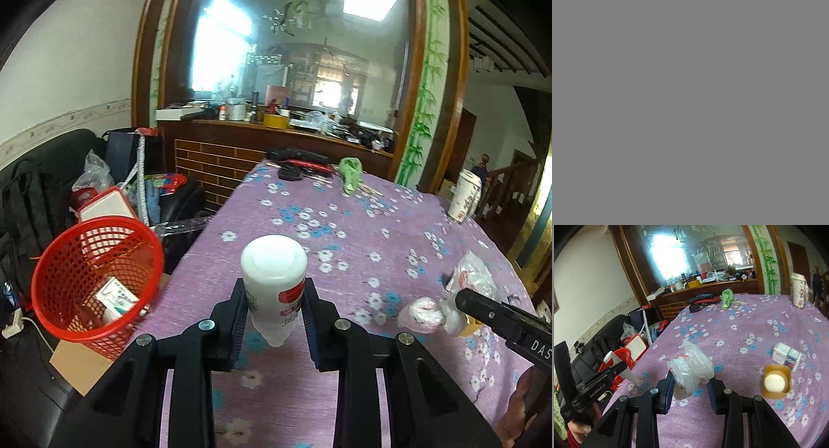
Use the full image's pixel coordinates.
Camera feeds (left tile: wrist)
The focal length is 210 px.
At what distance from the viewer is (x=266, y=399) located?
14.5 cm

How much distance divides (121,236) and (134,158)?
0.790 meters

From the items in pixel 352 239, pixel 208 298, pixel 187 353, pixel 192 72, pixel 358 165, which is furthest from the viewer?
pixel 192 72

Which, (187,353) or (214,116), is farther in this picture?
(214,116)

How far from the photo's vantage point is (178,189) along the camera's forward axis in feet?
2.925

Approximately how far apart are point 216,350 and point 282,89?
106.1 centimetres

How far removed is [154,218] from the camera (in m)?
0.771

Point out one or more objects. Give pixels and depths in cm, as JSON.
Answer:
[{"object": "carton", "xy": [115, 301], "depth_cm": 23.9}, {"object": "white bottle", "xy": [274, 275], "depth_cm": 8.3}]

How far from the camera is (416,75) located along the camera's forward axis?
22.66 inches

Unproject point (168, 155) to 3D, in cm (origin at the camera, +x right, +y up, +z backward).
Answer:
(-61.1, 41.9, -106.1)

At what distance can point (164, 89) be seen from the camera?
852mm

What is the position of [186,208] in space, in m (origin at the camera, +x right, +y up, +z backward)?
(-0.411, 0.094, -0.921)

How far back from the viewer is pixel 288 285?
0.276 ft

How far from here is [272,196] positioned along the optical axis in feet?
1.499

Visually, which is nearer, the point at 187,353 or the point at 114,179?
the point at 187,353

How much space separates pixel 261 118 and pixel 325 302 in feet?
3.321

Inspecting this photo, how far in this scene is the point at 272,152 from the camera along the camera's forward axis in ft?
2.051

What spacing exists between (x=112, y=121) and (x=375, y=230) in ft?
5.325
